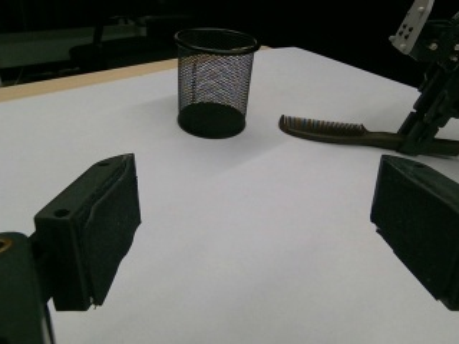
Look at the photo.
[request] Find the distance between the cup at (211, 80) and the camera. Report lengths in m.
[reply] 0.313
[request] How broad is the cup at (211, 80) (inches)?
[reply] 2.9
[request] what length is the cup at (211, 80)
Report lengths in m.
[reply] 0.126
